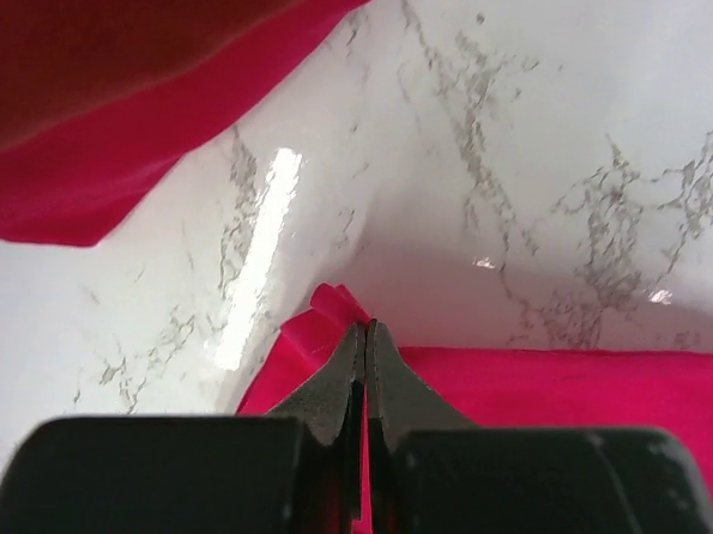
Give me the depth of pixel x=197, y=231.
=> 8.1 inches
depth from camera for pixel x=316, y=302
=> 8.2 inches
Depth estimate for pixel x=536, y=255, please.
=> 7.9 inches
